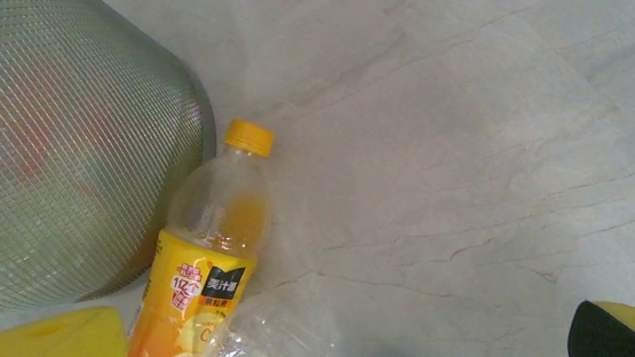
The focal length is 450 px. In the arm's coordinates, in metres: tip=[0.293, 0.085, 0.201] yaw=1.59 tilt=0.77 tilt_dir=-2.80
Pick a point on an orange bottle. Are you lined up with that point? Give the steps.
Orange bottle: at (212, 237)
Spot straight below the gripper: (441, 293)
Error right in the image ~ -0.124 m
Error up in the image ~ 0.033 m
Image right, in the arm's axes = (cos(yaw), sin(yaw)) = (cos(1.59), sin(1.59)) = (-0.019, 1.000)
Image up, in the arm's axes = (-sin(yaw), cos(yaw)) = (-1.000, -0.019)
Move = error right * image right + error up * image up = -0.124 * (-0.019, 1.000) + 0.033 * (-1.000, -0.019) = (-0.031, -0.125) m
Goal = tip + move = (0.293, 0.085) + (-0.031, -0.125) = (0.262, -0.040) m
Distance to move = sqrt((-0.031)**2 + (-0.125)**2) = 0.129 m
Lined up (within 0.02 m)? 0.129 >= 0.02, so no
